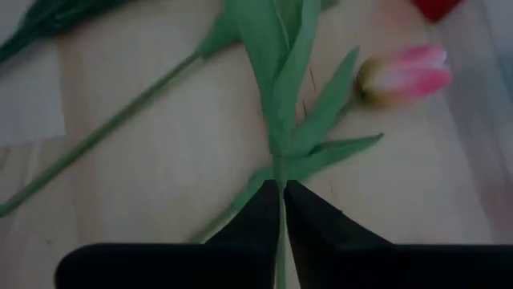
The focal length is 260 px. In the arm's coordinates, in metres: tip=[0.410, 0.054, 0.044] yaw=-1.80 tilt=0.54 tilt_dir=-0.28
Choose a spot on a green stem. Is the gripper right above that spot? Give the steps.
Green stem: pixel (282, 152)
Going straight down, the gripper lands at: (273, 191)
Error right in the picture ≈ 0.006 m
Error up in the picture ≈ 0.023 m
Picture right, in the arm's axes = (cos(yaw), sin(yaw)) = (cos(-1.80), sin(-1.80)) = (-0.227, -0.974)
Picture up, in the arm's axes = (-sin(yaw), cos(yaw)) = (0.974, -0.227)
Move = error right * picture right + error up * picture up = 0.006 * (-0.227, -0.974) + 0.023 * (0.974, -0.227) = (0.021, -0.011) m
Goal = tip + move = (0.410, 0.054) + (0.021, -0.011) = (0.431, 0.043) m
Length of the move = sqrt(0.021^2 + (-0.011)^2) = 0.024 m
Lined up (within 0.02 m)? 0.024 >= 0.02, so no
